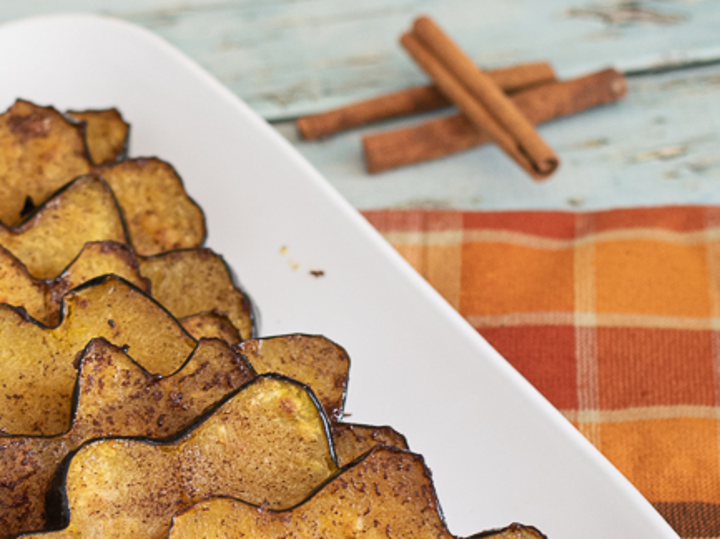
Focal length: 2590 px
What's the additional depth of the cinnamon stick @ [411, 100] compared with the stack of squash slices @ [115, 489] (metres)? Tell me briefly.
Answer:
Close to 0.238 meters.
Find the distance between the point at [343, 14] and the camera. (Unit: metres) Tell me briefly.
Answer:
About 0.845 meters.
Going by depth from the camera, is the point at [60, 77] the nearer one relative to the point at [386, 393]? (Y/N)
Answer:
N
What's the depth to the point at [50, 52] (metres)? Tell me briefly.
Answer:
About 0.761 meters from the camera.
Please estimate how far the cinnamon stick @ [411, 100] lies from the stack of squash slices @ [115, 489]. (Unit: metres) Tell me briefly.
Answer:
About 0.272 meters apart.
